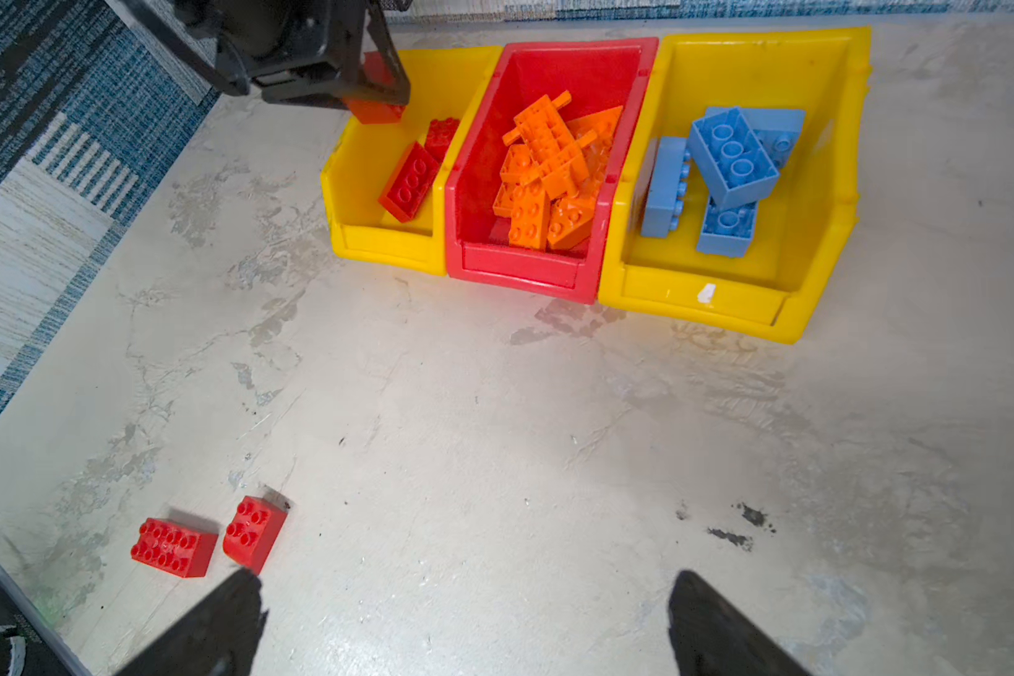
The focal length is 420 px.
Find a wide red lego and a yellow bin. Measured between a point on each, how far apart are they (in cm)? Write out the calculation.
Wide red lego: at (258, 519), depth: about 32.0 cm
Yellow bin: at (758, 292), depth: about 25.0 cm
Gap in the image plane: about 36.6 cm
Depth gap = 32.0 - 25.0 = 7.0 cm
Distance = sqrt(gap in the image plane^2 + depth gap^2) = sqrt(36.6^2 + 7.0^2) = 37.3 cm
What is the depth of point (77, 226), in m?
0.57
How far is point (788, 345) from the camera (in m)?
0.28
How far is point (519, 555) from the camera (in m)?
0.28
